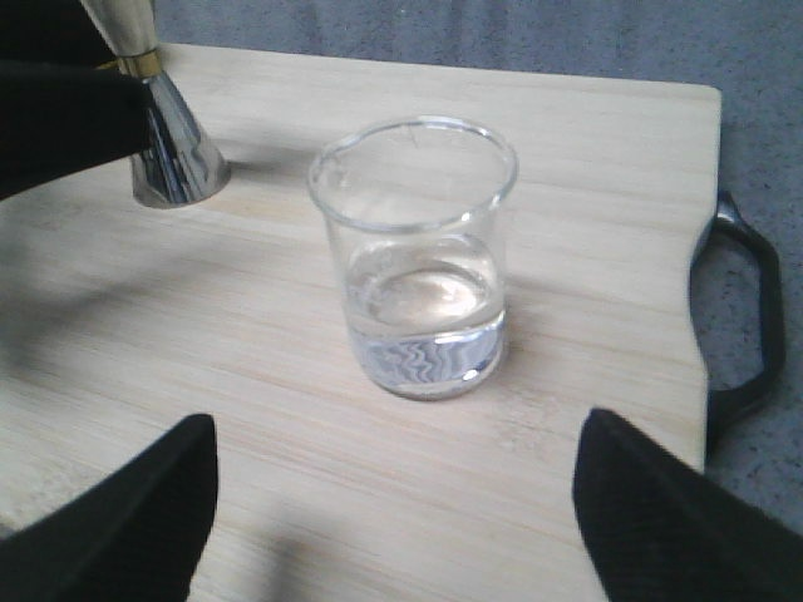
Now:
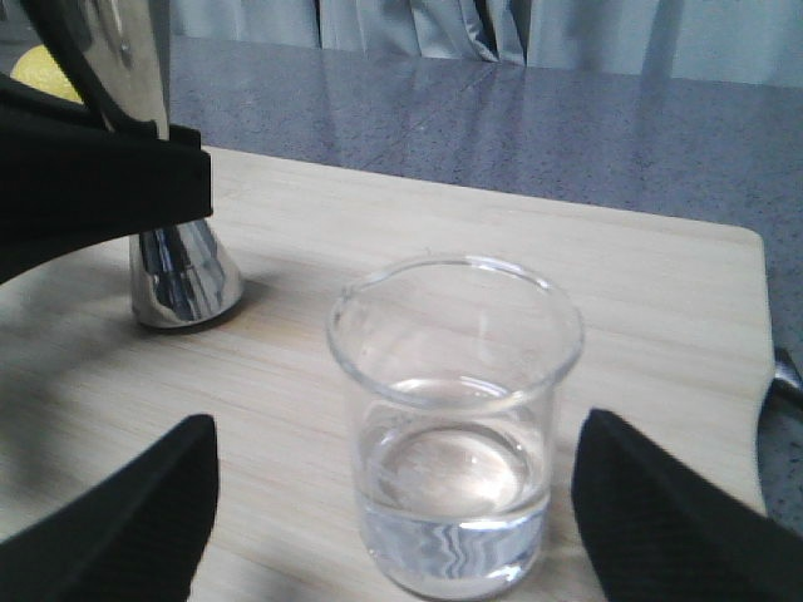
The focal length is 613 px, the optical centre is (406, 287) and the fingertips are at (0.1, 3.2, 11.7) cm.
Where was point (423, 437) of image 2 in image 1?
[402, 279]
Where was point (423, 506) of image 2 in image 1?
[402, 325]
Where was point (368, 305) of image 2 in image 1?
[343, 166]
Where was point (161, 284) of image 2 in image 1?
[158, 171]
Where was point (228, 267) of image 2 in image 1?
[213, 154]
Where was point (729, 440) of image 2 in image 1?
[666, 267]
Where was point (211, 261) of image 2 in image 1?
[197, 149]
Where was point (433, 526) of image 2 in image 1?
[409, 341]
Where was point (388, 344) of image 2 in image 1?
[365, 198]
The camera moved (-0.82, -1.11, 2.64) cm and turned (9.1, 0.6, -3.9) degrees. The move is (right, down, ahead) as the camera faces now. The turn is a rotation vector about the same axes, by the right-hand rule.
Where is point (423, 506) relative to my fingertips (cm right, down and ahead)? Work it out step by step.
Same point in image 1: (402, 325)
Lens distortion: small
With the camera's turn undone = (402, 325) rotated by (-9.1, -0.6, 3.9) degrees = (389, 424)
Disparity in y = 424 - 506 = -82 px
Pixels from centre = 424 - 287 = 137 px
Depth = (focal length · move down - pixels from centre · move ahead) / disparity = (613 · (-1.11) - 137 · 2.64) / (-82) = (-680.43 - 361.68) / (-82) = -1042.11 / (-82) = 12.7 cm
Right of the camera = (x - centre x) · depth / focal length = (423 - 406) · 12.7 / 613 = 0.4 cm
Down from the camera = (y - centre y) · depth / focal length = (506 - 287) · 12.7 / 613 = 4.5 cm
Offset = (right, down, depth) - fingertips = (0.4, 4.5, 12.7) - (0.1, 3.2, 11.7) = (0.3, 1.3, 1.0) cm
Would the fingertips close on that exact spot? maybe
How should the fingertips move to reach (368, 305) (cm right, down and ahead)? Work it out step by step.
Same point in image 1: (343, 166)
Lens distortion: small
With the camera's turn undone = (343, 166) rotated by (-9.1, -0.6, 3.9) degrees = (343, 261)
Disparity in y = 261 - 305 = -44 px
Pixels from centre = 261 - 287 = -26 px
Depth = (focal length · move down - pixels from centre · move ahead) / disparity = (613 · (-1.11) - (-26) · 2.64) / (-44) = (-680.43 - (-68.64)) / (-44) = -611.79 / (-44) = 13.9 cm
Right of the camera = (x - centre x) · depth / focal length = (368 - 406) · 13.9 / 613 = -0.9 cm
Down from the camera = (y - centre y) · depth / focal length = (305 - 287) · 13.9 / 613 = 0.4 cm
Offset = (right, down, depth) - fingertips = (-0.9, 0.4, 13.9) - (0.1, 3.2, 11.7) = (-1.0, -2.8, 2.2) cm
Would the fingertips close on that exact spot? no
